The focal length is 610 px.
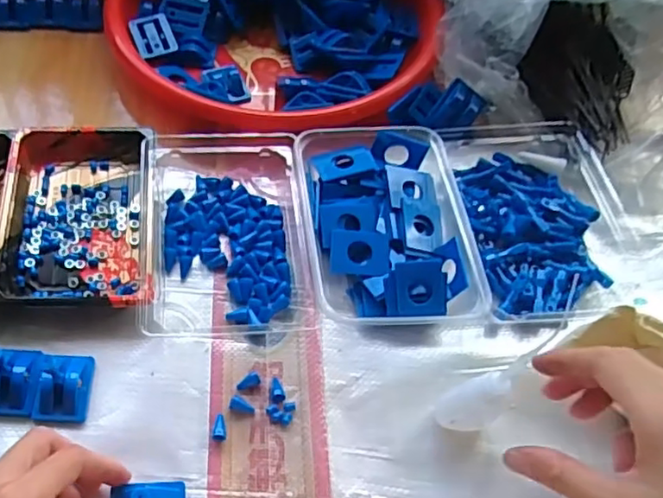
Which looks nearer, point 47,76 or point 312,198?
point 312,198

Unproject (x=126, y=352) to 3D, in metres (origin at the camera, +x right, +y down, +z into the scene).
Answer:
(-0.139, 0.070, 0.389)

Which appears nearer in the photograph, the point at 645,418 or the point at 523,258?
the point at 645,418

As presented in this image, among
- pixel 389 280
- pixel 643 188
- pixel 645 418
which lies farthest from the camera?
pixel 643 188

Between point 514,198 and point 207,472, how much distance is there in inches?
12.06

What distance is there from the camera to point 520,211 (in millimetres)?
491

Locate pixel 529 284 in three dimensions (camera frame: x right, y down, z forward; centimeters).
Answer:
(13.5, 2.6, 45.9)

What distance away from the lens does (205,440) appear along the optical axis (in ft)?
1.20

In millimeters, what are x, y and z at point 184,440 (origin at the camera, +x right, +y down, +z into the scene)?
(-92, 120, 363)

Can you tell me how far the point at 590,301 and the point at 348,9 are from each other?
0.32 meters

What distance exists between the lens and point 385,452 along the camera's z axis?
0.38 meters

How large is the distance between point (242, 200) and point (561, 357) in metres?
0.25

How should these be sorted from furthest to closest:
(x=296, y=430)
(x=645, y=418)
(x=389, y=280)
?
(x=389, y=280) > (x=296, y=430) > (x=645, y=418)

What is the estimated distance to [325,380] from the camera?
0.40 meters

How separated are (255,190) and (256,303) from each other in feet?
0.35

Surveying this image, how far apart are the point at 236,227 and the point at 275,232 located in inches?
1.19

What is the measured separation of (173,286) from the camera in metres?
0.42

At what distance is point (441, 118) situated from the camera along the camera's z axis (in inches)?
21.19

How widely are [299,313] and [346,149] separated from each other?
0.461ft

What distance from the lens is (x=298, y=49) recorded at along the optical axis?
566 mm

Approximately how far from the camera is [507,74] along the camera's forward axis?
0.54 metres

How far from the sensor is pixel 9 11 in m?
0.56
